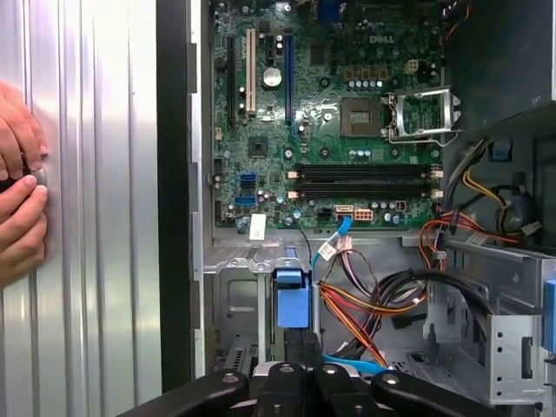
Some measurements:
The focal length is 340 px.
**Depth estimate for the spot at pixel (532, 262), please.**
23.3 centimetres

**Give me the range from the camera to the spot at pixel (112, 98).**
38.7 centimetres

**Find the distance between the spot at pixel (420, 95) and the camera.**
35.3 centimetres

**How far back from the lens is the spot at pixel (351, 249)?**
35.1 centimetres

**Estimate the camera's range to the spot at pixel (309, 60).**
36.6 centimetres

**Work out how far the spot at pixel (418, 16) is from the camera's viewpoint.**
36.3 centimetres

**How long would a straight line from the spot at pixel (532, 262) to the spot at pixel (112, 98) be?**
42.7 centimetres

